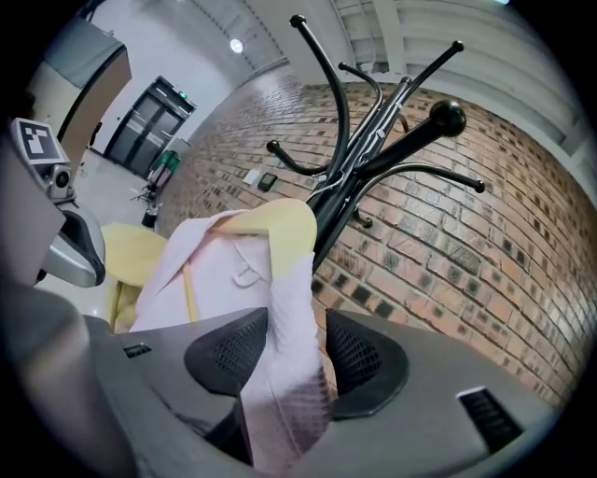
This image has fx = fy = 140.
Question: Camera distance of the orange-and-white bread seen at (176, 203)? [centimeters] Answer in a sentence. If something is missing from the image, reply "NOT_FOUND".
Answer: NOT_FOUND

Question: Point to the black coat rack, then give the depth in centimeters. If something is missing from the image, reply "NOT_FOUND".
Answer: (373, 140), 14.3cm

Question: Locate a pale pink garment and estimate the distance from the camera (centimeters). If something is missing from the image, reply "NOT_FOUND".
Answer: (215, 270), 13.7cm

